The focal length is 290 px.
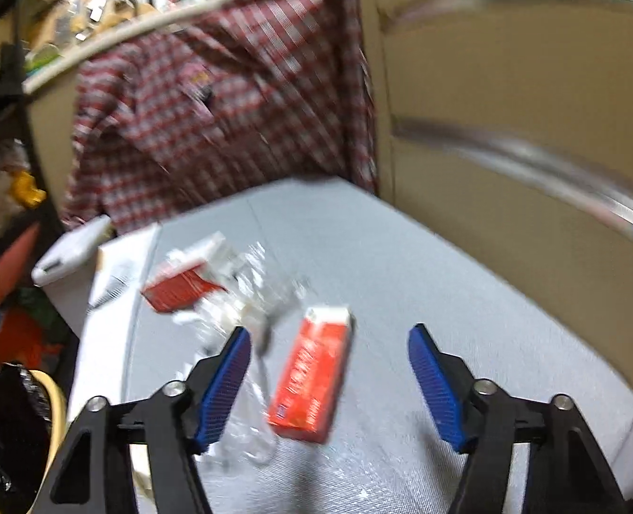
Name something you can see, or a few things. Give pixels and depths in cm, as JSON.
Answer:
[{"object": "small red box", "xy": [313, 385], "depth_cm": 17.6}]

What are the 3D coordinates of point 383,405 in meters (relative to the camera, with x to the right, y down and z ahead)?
(0.046, 0.103, 0.180)

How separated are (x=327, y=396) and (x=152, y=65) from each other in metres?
0.787

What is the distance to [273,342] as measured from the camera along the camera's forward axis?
0.248 metres

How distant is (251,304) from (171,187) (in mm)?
613

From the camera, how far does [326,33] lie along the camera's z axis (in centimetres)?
38.9

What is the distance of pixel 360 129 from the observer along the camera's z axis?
1.633ft

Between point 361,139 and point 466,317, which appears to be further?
point 361,139

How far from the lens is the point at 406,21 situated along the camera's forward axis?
27.4 cm

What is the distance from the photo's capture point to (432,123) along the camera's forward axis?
32.2 cm

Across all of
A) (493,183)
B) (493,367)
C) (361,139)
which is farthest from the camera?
(361,139)

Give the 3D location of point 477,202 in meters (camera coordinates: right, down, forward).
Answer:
(0.184, -0.063, 0.294)

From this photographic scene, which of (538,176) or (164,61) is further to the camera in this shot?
(164,61)

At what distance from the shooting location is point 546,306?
0.723 feet

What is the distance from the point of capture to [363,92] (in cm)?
43.4

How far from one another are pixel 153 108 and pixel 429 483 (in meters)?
0.815

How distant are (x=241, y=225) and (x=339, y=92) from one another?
0.306 metres

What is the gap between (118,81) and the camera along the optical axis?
49.4 centimetres
